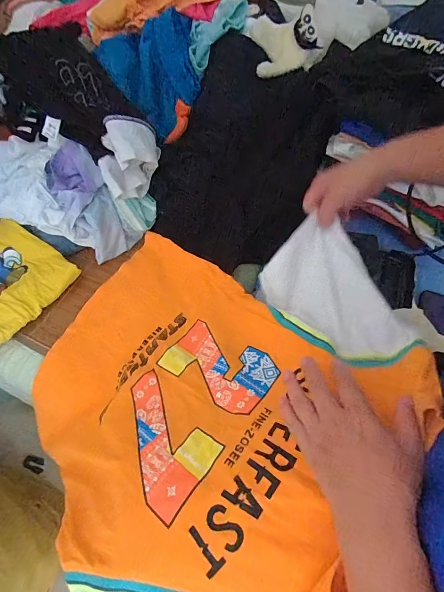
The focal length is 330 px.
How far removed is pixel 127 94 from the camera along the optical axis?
57.0 centimetres

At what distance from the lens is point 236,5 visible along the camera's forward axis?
561mm

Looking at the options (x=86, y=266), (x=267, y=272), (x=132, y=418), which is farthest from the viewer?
(x=86, y=266)

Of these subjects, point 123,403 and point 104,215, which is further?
point 104,215

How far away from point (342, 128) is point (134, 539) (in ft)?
1.969

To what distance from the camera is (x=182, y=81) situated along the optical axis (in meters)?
0.580

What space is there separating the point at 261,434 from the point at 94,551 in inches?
7.62

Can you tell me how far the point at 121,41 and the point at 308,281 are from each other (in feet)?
1.749

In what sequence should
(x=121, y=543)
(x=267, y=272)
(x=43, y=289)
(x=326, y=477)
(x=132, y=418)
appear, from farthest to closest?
(x=43, y=289)
(x=267, y=272)
(x=132, y=418)
(x=121, y=543)
(x=326, y=477)

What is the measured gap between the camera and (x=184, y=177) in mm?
582

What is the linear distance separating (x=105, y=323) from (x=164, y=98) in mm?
416

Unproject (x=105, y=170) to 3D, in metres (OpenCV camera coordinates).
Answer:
(-0.179, -0.192, 0.501)

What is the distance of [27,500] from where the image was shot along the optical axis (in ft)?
2.147

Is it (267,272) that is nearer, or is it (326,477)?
(326,477)

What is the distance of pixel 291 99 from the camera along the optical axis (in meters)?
0.531

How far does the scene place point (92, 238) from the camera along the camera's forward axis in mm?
552

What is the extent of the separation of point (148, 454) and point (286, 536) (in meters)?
0.159

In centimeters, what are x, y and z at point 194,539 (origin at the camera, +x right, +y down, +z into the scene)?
(-2.5, 22.2, 29.8)

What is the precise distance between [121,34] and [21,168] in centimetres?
31.0

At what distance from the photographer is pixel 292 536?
0.945 feet

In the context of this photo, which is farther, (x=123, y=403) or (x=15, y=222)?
(x=15, y=222)

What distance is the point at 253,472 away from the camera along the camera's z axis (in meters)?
0.318

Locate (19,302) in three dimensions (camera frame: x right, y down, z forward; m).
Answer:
(-0.324, 0.011, 0.521)
